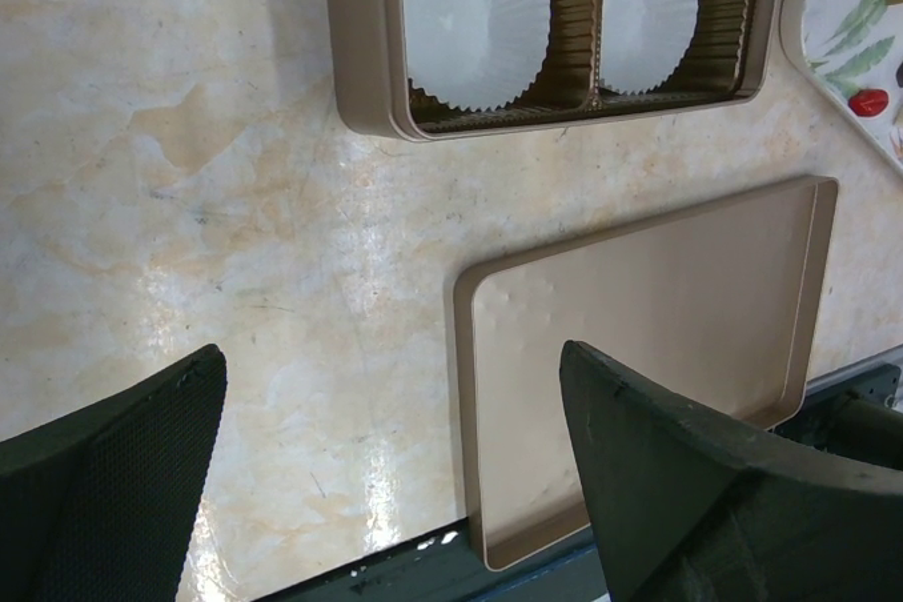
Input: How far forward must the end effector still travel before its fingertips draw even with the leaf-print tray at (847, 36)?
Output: Roughly 0.293 metres.
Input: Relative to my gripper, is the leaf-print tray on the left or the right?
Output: Right.
